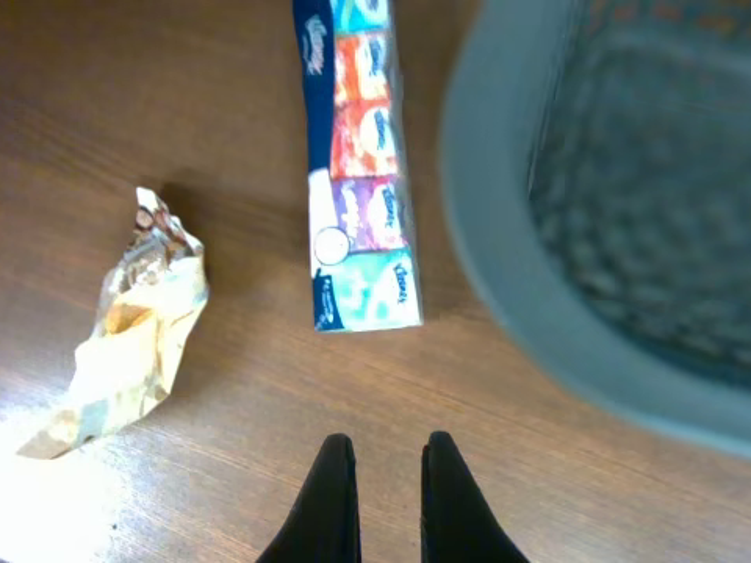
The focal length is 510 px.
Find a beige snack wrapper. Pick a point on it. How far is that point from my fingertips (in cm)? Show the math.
Where the fingertips would meet: at (411, 462), depth ≈ 9.5 cm
Beige snack wrapper: at (155, 288), depth ≈ 35.3 cm
Forward = object depth − fingertip depth = 35.3 − 9.5 = 25.8 cm
Right of the fingertips ≈ -18.1 cm
Down from the fingertips ≈ -3.0 cm
Distance = √(forward² + right² + down²) = √(25.8² + (-18.1)² + (-3.0)²) = 31.7 cm
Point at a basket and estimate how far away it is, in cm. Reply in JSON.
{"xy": [681, 149], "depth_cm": 37.1}
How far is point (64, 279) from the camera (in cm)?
42.5
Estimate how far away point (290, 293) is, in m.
0.41
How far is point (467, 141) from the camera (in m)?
0.12
